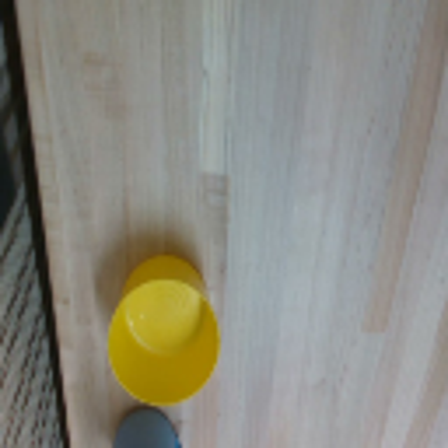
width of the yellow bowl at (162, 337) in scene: 11.2 centimeters
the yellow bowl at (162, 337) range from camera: 48.2 centimeters
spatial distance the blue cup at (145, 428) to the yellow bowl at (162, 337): 9.7 centimeters
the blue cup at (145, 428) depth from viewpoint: 51.6 centimeters
